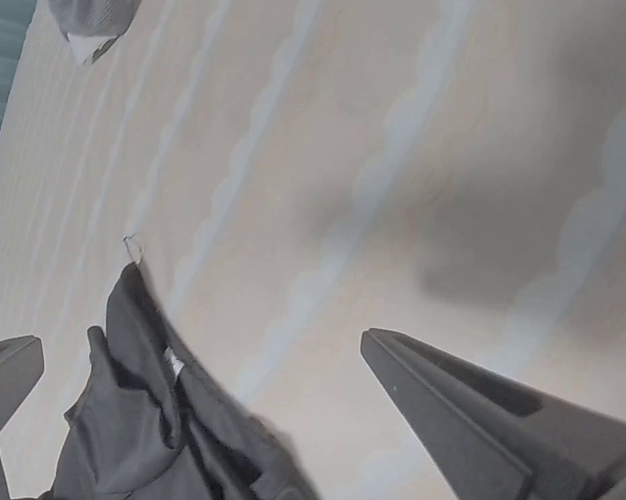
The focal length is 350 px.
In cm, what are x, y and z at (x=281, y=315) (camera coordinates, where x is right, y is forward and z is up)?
(-1.4, 17.4, -3.2)

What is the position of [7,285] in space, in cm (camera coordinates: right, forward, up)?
(-63.8, 57.6, -11.4)

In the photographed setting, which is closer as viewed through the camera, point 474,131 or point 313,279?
point 474,131

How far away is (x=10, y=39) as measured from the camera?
86.4 cm

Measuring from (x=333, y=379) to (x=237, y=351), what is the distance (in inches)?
2.33

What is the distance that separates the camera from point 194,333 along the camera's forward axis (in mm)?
211

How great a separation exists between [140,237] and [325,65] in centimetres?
18.6

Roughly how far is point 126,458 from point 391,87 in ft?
0.986

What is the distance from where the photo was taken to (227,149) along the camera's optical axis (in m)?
0.192

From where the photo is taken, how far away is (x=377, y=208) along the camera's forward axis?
5.76 inches

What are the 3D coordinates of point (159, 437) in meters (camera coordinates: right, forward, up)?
(-0.088, 0.202, -0.124)

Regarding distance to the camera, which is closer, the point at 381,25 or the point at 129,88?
the point at 381,25

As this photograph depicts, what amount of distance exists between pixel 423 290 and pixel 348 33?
11.5 cm

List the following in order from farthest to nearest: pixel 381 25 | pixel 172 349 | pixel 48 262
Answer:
pixel 48 262 → pixel 172 349 → pixel 381 25

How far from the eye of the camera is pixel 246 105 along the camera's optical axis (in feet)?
0.603

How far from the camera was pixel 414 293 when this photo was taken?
0.139 m

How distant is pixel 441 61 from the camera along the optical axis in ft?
0.414

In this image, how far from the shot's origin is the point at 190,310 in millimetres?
213

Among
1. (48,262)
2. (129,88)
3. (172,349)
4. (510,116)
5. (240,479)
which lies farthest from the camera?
(48,262)

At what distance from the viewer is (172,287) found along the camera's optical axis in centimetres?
22.4

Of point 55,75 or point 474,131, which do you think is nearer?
point 474,131

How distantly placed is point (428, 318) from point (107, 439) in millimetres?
279

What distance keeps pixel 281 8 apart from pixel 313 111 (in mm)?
68
